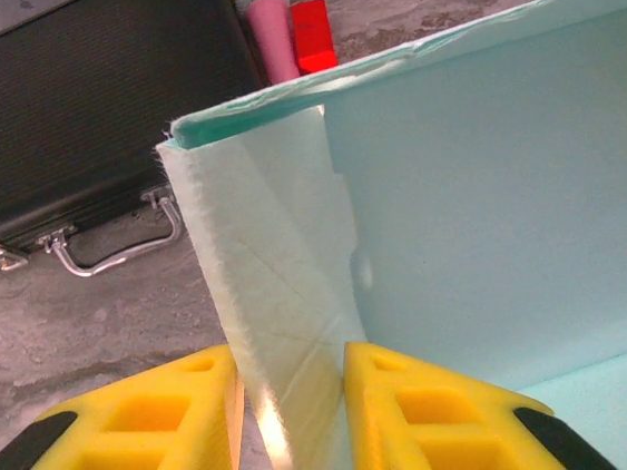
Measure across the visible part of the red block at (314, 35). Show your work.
Actual size ≈ 3.0 cm
Endpoints: (294, 39), (330, 32)
Size in pixels = sqrt((330 - 294)^2 + (39 - 32)^2) = 37 px
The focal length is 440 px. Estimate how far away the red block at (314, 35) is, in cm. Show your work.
Distance = focal length * actual size / size in pixels = 440 * 3.0 / 37 = 35.7 cm
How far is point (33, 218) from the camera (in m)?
0.32
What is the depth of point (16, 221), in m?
0.32
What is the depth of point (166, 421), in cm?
7.1
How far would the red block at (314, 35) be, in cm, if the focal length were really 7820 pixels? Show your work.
Distance = focal length * actual size / size in pixels = 7820 * 3.0 / 37 = 634.1 cm
